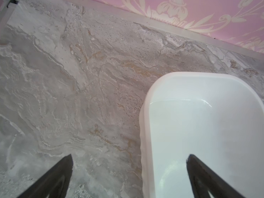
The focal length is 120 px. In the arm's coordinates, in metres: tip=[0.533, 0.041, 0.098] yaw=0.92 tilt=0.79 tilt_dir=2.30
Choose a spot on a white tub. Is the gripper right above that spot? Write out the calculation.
White tub: pixel (218, 117)
Spot straight below the gripper: (118, 149)
Offset right in the picture ≈ 0.172 m
Offset up in the picture ≈ 0.043 m
Picture right, in the arm's axes = (cos(yaw), sin(yaw)) = (cos(0.92), sin(0.92)) = (0.606, 0.796)
Picture up, in the arm's axes = (-sin(yaw), cos(yaw)) = (-0.796, 0.606)
Move = offset right × picture right + offset up × picture up = 0.172 × (0.606, 0.796) + 0.043 × (-0.796, 0.606) = (0.070, 0.163) m
New position = tip + move = (0.533, 0.041) + (0.070, 0.163) = (0.603, 0.204) m
Distance to move = √(0.070² + 0.163²) = 0.177 m
Lined up (within 0.02 m)? 0.177 ≥ 0.02, so no
